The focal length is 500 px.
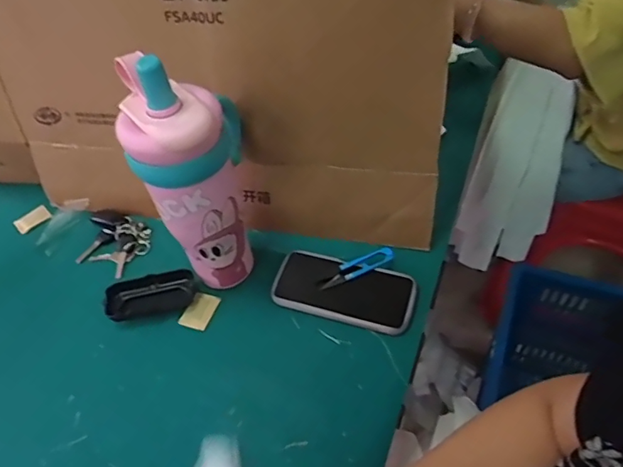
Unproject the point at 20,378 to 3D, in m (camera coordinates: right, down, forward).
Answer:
(-0.361, 0.180, 0.618)

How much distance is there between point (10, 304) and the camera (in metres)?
0.69

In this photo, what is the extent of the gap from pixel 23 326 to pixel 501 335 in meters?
0.89

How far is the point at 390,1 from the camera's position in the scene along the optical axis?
0.49 m

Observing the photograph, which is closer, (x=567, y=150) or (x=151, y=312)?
(x=151, y=312)

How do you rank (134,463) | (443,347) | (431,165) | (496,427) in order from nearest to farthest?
(496,427) → (134,463) → (431,165) → (443,347)

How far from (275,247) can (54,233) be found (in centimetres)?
34.1

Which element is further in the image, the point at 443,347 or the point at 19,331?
the point at 443,347

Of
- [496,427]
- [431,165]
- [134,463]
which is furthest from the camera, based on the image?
[431,165]

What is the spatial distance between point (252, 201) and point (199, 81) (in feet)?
0.56

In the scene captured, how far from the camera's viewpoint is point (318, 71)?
0.59m

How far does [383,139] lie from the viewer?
2.067 ft

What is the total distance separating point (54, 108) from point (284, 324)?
1.426 ft

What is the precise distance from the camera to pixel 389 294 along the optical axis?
2.009 feet

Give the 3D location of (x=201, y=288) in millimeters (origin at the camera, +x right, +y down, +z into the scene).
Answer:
(-143, 72, 651)

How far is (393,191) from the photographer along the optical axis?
63.5 cm

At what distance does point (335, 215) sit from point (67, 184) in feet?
1.37

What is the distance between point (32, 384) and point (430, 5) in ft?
2.05

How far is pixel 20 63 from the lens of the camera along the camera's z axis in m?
0.66

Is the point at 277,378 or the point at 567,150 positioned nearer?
the point at 277,378

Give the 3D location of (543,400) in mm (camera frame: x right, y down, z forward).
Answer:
(194, 140, 417)

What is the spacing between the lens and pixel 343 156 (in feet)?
2.18

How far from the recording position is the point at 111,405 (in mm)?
573
